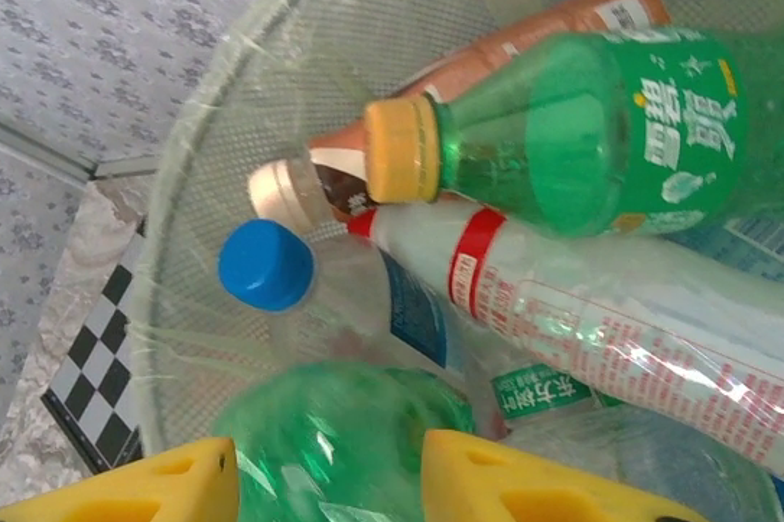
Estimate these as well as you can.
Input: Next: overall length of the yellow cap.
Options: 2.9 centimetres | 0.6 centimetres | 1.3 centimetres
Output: 2.9 centimetres
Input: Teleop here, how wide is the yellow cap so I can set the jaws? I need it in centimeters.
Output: 2.0 centimetres
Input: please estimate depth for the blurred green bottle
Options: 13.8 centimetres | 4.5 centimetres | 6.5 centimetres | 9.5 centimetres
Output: 13.8 centimetres
